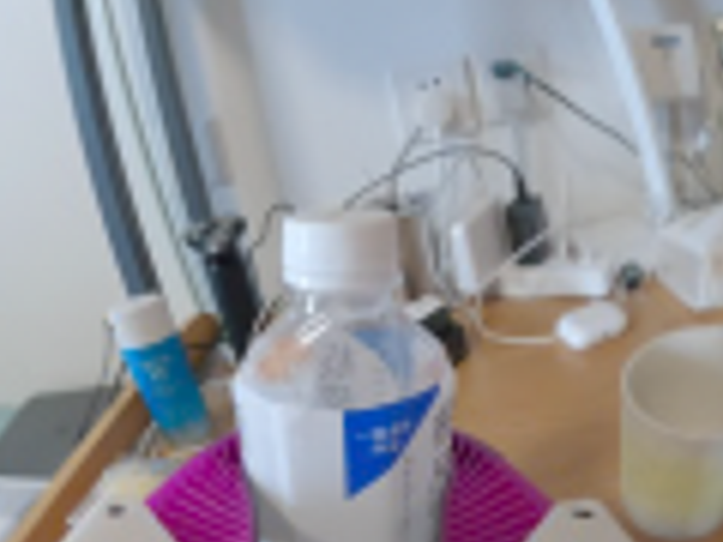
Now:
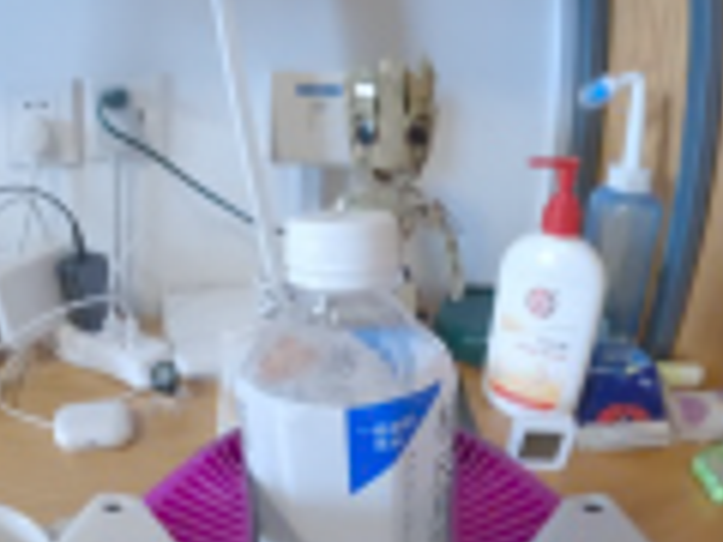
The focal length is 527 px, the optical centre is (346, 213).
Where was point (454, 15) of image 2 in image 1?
out of view
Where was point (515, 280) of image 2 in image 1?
out of view
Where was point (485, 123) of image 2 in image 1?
out of view
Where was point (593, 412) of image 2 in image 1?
out of view
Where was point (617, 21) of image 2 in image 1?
out of view
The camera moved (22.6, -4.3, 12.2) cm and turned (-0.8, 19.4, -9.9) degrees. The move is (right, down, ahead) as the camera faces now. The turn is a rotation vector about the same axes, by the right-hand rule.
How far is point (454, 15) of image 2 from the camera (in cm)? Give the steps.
Match in image 1: out of view, so can't triangulate
Depth by eye ~ 50.5 cm
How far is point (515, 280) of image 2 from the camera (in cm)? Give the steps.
Match in image 1: out of view, so can't triangulate
Depth by eye ~ 34.2 cm
